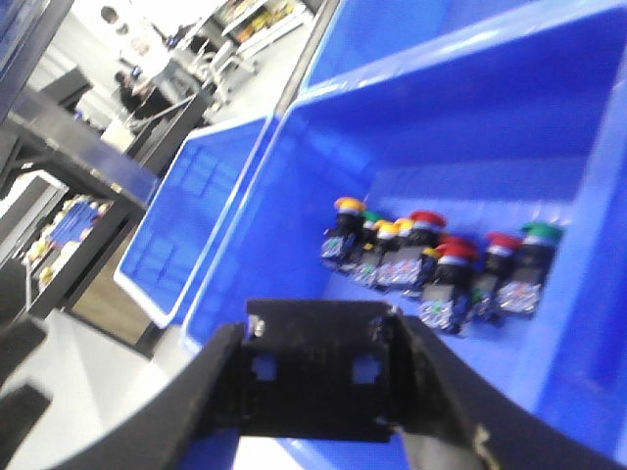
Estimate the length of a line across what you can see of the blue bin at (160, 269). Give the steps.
True size ≈ 32.6 cm
Opposite edges: (143, 307), (233, 121)
Apparent size = √((233 - 143)² + (307 - 121)²) = 207 px
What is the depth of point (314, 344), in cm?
10.3
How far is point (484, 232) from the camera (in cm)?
48.2
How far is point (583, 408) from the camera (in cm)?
23.0
